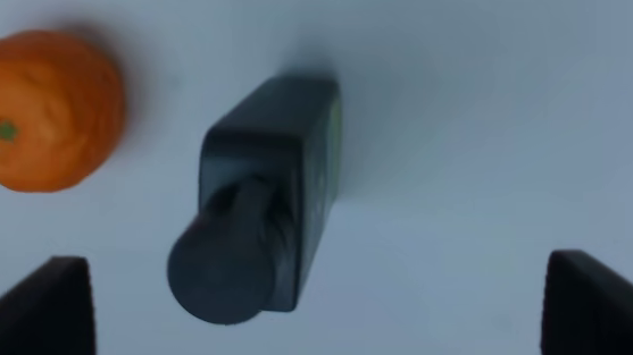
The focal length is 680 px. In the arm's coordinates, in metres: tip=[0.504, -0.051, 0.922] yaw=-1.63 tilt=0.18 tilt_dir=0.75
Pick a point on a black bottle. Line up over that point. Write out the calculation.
Black bottle: at (258, 202)
Where the gripper would land: (361, 67)
Offset right in the image ~ -0.025 m
Offset up in the image ~ -0.015 m
Image right, in the arm's axes = (cos(yaw), sin(yaw)) = (cos(-1.63), sin(-1.63)) = (-0.059, -0.998)
Image up, in the arm's axes = (-sin(yaw), cos(yaw)) = (0.998, -0.059)
Move = offset right * image right + offset up * image up = -0.025 * (-0.059, -0.998) + (-0.015) * (0.998, -0.059) = (-0.013, 0.026) m
New position = tip + move = (0.504, -0.051) + (-0.013, 0.026) = (0.491, -0.025) m
Distance to move = sqrt((-0.013)**2 + 0.026**2) = 0.029 m
Already lined up (within 0.02 m)? 0.029 >= 0.02, so no
